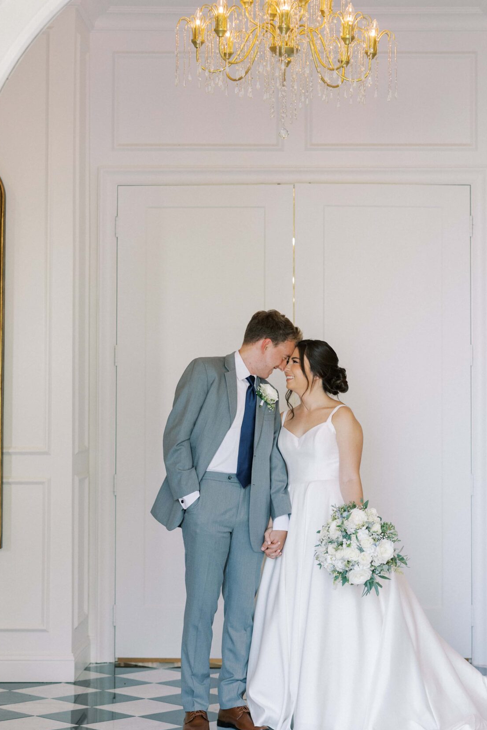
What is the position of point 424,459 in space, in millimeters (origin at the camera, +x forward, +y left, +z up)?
(6026, -1018, -531)

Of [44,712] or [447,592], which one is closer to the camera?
[44,712]

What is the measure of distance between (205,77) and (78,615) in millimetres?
3037

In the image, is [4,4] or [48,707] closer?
[4,4]

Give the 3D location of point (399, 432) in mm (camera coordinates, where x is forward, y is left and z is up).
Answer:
(6041, -878, -380)

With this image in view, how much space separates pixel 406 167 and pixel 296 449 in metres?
1.96

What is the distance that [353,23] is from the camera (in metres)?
4.72

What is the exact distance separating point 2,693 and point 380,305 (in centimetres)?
285

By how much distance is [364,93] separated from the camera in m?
6.01

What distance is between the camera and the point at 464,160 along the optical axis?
19.7 feet

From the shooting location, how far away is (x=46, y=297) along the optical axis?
226 inches

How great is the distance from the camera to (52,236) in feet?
18.8

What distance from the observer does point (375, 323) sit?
605cm

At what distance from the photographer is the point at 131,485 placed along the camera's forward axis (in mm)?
6081

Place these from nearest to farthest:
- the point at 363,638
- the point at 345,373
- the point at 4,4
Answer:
the point at 4,4 → the point at 363,638 → the point at 345,373

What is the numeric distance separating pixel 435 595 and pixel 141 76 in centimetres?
335

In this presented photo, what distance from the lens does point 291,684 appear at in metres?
4.63

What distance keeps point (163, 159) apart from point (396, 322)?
1603mm

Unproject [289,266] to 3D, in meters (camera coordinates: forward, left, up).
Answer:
(6.07, -0.26, 0.56)

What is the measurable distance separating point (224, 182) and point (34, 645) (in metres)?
2.70

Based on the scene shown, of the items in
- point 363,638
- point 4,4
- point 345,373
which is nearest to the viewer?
point 4,4

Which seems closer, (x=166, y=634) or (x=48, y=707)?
(x=48, y=707)

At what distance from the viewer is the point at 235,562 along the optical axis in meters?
4.79
